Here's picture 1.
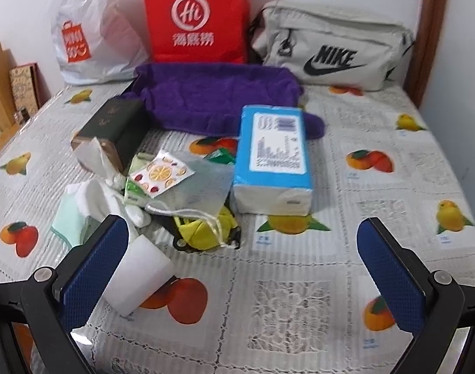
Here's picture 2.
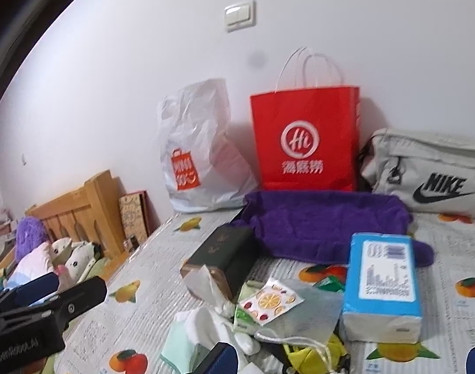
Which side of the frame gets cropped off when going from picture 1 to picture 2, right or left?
right
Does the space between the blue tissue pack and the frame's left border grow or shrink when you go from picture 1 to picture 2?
grow
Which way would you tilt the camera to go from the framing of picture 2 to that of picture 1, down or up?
down
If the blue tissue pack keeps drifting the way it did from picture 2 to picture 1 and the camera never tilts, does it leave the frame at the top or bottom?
top
